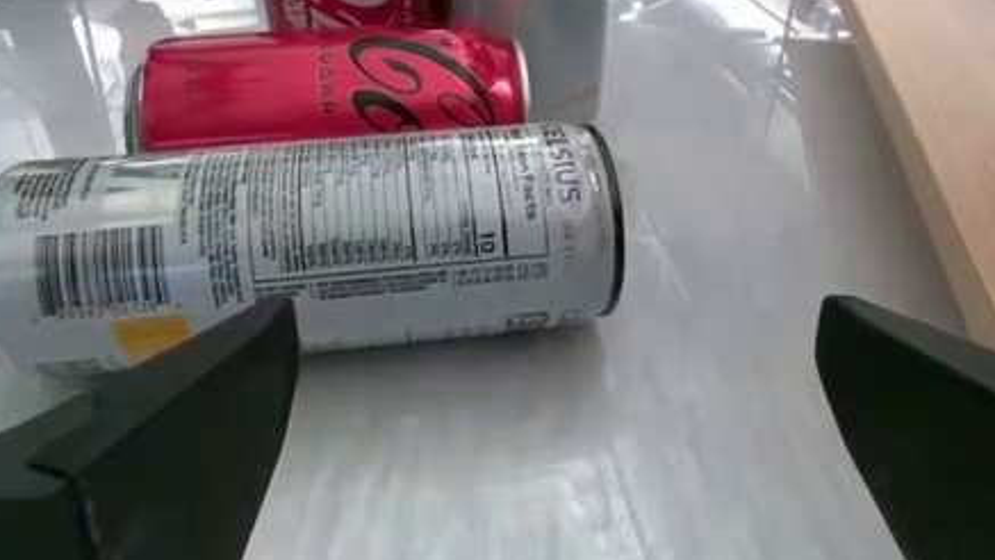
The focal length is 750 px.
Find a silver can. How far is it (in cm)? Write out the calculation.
Pixel: (429, 237)
Opposite edges: (288, 145), (303, 347)
Size in the image = √((303 − 288)² + (347 − 145)²) = 203 px
Physical size ≈ 5.1 cm
Distance from the camera = focal length × physical size / size in the image = 750 × 5.1 / 203 = 18.8 cm
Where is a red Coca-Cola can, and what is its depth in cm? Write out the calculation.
Pixel: (231, 89)
Opposite edges: (128, 98), (525, 66)
Size in the image = √((525 − 128)² + (98 − 66)²) = 398 px
Physical size ≈ 12.1 cm
Distance from the camera = focal length × physical size / size in the image = 750 × 12.1 / 398 = 22.8 cm
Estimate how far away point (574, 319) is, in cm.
20.0
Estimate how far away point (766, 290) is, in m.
0.23
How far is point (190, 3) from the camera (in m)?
0.49
